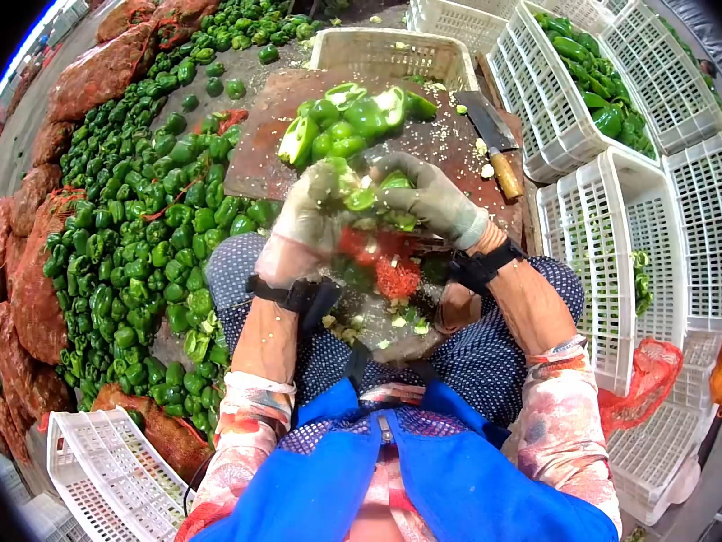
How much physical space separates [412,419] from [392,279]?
0.230 meters

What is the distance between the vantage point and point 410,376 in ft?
1.227

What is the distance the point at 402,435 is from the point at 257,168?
17.37 inches

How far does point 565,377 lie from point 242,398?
0.355 metres

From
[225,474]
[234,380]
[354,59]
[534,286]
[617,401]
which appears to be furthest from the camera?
[354,59]

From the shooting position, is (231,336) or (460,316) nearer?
(231,336)

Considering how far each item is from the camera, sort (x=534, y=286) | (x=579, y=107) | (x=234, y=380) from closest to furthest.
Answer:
1. (x=534, y=286)
2. (x=234, y=380)
3. (x=579, y=107)

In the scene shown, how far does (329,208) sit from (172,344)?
72.5 centimetres

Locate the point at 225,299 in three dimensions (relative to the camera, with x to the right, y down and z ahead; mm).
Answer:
(-169, 34, 314)

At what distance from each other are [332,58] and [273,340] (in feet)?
2.363

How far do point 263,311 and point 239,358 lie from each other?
67 mm

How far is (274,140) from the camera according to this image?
434 mm

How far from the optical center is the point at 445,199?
270 mm

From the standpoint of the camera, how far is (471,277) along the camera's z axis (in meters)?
0.310

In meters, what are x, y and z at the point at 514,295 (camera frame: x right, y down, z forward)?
(0.166, 0.026, 0.269)

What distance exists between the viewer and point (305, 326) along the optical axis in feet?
1.129

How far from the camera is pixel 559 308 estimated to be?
243mm

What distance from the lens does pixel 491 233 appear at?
0.264 meters

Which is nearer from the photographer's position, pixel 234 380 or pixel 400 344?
pixel 234 380

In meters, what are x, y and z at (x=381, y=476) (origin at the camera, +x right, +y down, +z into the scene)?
(0.015, 0.168, 0.183)

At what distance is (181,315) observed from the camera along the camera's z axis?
64.6 cm

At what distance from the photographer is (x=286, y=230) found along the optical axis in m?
0.283

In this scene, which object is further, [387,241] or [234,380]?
[387,241]
